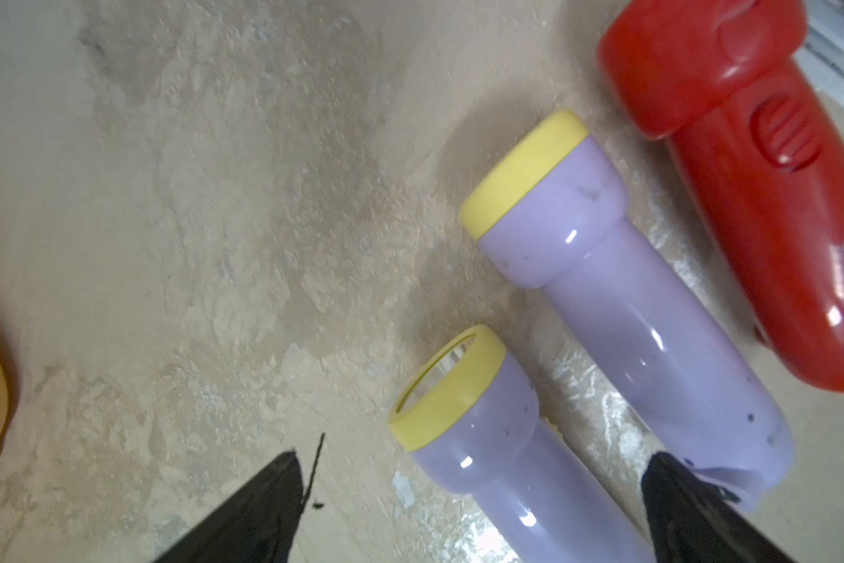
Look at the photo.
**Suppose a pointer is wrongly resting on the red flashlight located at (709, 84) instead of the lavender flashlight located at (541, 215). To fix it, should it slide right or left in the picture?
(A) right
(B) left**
(B)

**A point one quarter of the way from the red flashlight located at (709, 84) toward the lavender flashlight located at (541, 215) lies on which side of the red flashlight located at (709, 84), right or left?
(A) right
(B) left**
(B)

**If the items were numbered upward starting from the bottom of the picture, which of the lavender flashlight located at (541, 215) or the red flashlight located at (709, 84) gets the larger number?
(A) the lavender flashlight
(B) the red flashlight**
(B)

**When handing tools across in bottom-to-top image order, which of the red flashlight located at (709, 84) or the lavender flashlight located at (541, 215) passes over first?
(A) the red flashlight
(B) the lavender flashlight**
(B)

